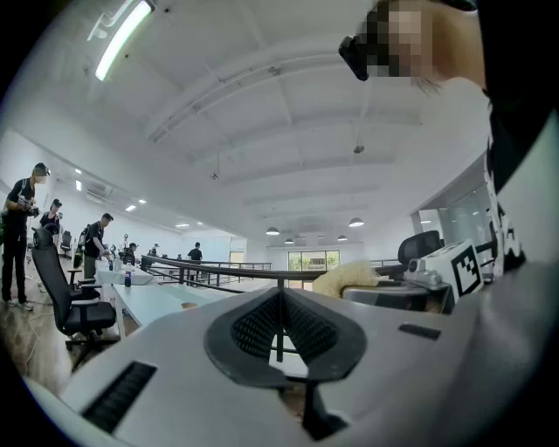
Order the point at (391, 173) and the point at (207, 148) by distance to the camera: which is closest?
point at (207, 148)
Need depth of the point at (396, 213) from the camera. I need it in feet.
11.7
Tell which is farther away: the point at (383, 174) or the point at (320, 249).
point at (320, 249)
Is the point at (255, 230) further away from the camera than the point at (356, 161)? Write 1 for yes and 0 for no.
1
What distance is there between the point at (207, 148) and the point at (320, 249)? I need it in feet.
21.1
